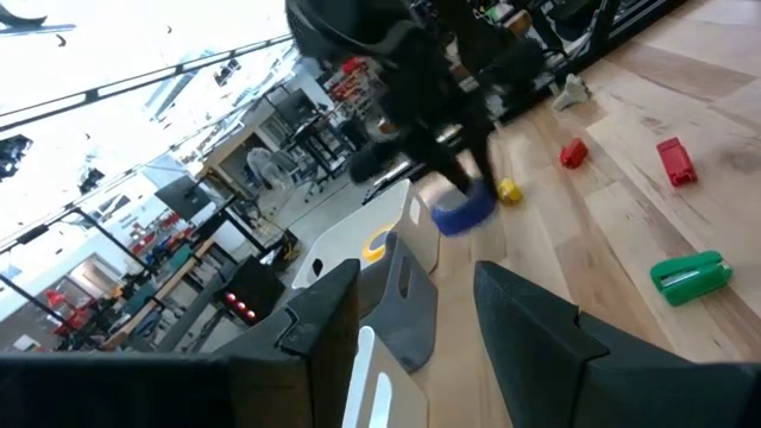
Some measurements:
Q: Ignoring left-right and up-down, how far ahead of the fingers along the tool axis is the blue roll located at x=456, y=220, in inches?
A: roughly 8.0 inches
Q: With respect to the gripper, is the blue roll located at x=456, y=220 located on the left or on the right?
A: right
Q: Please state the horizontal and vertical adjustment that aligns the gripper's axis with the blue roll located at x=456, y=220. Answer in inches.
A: 1.9 inches to the right, then 2.2 inches down
